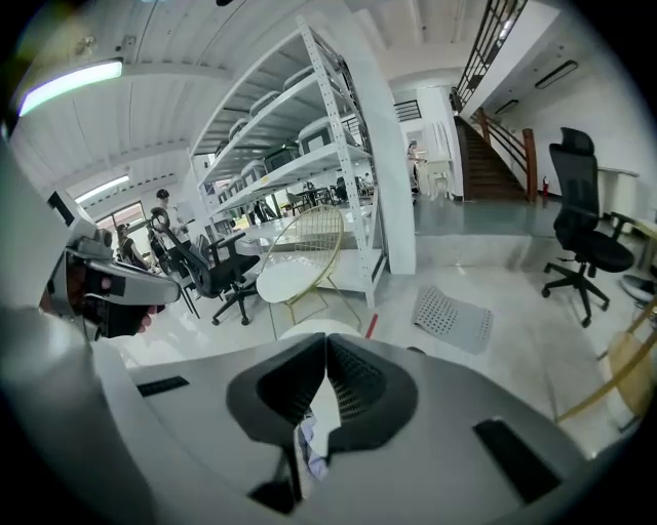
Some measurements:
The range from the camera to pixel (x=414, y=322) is 30.8 in.
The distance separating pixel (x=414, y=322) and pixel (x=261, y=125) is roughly 65.4 in.
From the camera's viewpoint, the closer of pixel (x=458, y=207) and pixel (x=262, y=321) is pixel (x=262, y=321).
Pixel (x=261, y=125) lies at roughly 34.1 in from the camera.
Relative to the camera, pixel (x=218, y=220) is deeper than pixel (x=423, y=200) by 57.8 in.
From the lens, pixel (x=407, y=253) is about 47.2 in away.
